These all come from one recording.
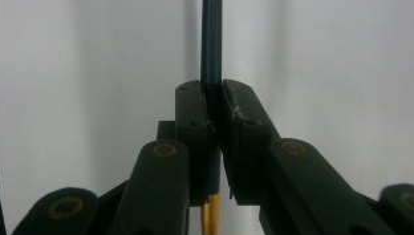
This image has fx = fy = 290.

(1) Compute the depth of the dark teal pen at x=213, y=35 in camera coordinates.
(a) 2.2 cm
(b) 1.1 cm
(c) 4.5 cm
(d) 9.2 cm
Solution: d
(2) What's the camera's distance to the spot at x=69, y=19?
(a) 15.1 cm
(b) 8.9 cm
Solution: a
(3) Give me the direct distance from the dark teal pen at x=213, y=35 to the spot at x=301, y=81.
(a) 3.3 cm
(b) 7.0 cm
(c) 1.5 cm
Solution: b
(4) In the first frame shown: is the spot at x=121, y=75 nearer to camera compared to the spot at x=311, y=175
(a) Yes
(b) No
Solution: b
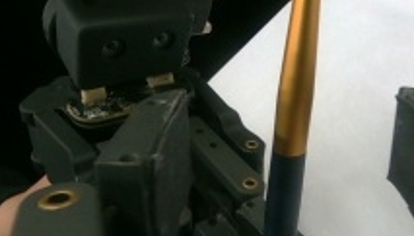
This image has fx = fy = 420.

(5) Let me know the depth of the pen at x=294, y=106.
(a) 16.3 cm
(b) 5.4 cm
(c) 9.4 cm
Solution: c
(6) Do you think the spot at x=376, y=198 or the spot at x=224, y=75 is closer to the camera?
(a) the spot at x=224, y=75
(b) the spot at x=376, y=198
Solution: b
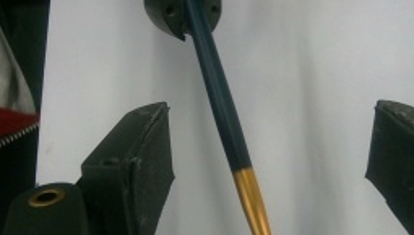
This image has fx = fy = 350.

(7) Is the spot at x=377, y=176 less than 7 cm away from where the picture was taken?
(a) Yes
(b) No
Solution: b
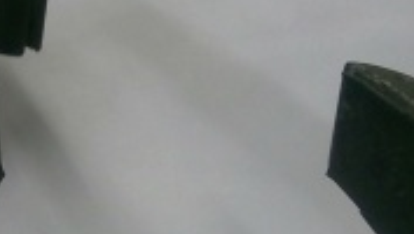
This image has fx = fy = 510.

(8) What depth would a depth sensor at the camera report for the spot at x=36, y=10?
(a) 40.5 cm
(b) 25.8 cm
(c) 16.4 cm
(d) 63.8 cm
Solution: c
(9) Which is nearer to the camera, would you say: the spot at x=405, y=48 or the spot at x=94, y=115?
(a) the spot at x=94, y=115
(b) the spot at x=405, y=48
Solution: b
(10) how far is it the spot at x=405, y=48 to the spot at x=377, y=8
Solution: 2.7 cm
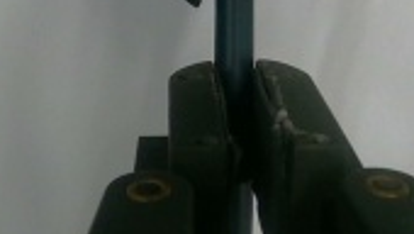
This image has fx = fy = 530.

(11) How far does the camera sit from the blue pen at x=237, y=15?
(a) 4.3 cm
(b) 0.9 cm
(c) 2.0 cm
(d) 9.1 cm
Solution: d
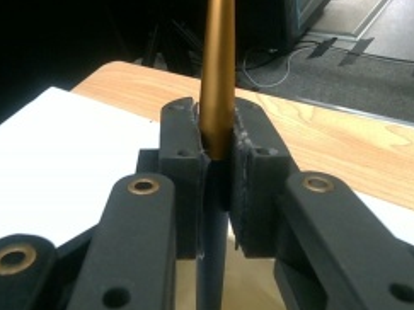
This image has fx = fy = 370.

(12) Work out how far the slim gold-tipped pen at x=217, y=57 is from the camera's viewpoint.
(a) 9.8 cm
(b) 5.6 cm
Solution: a
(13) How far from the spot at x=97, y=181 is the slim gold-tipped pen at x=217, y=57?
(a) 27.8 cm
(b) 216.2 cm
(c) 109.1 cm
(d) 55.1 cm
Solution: a
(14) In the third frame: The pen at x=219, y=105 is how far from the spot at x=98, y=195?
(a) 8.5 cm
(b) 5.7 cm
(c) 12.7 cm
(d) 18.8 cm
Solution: b
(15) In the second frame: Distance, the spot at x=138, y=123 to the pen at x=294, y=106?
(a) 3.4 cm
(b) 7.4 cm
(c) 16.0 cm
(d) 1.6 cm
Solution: a
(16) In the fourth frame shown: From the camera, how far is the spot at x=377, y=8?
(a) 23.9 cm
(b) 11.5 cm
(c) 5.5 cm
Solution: a
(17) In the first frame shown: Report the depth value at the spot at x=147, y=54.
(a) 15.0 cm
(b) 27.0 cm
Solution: a
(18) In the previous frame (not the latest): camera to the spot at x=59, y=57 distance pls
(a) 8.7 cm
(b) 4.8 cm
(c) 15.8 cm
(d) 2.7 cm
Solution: c
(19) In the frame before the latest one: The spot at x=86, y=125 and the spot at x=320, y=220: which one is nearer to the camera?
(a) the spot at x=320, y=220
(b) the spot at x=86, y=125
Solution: a
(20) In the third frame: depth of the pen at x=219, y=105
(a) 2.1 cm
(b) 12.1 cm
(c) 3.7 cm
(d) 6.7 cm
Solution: b
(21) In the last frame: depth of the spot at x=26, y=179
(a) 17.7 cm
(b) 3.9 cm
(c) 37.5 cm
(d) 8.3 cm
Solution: c
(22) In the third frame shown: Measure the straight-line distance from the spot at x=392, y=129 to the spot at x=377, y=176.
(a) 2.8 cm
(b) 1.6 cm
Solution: b
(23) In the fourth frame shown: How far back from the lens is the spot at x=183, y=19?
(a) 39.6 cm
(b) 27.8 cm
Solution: b
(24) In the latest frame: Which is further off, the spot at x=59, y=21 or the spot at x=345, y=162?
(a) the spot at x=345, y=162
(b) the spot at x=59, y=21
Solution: b
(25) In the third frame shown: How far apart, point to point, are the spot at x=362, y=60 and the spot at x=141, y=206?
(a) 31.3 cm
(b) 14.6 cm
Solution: b
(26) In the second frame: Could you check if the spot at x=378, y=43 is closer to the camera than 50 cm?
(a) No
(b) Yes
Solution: b
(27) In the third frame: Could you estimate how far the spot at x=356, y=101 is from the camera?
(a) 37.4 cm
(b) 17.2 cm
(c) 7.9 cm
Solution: b
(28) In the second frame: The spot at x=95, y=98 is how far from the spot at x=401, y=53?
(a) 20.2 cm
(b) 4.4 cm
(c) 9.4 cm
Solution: a
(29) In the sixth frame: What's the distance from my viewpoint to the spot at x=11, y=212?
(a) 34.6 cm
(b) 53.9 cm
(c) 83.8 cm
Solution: a
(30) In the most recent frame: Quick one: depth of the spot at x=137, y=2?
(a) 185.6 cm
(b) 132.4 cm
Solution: b
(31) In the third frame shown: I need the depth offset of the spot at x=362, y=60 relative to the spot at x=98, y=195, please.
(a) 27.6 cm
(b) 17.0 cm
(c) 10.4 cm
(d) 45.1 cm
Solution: c
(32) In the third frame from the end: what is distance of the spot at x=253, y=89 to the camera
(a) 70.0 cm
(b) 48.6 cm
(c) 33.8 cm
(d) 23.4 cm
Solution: d
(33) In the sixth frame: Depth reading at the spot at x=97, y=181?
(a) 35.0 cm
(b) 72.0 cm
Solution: a
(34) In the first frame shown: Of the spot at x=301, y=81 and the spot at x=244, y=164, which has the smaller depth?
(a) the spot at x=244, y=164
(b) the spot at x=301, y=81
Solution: a
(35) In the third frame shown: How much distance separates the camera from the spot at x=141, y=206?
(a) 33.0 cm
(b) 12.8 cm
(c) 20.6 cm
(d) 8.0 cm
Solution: d
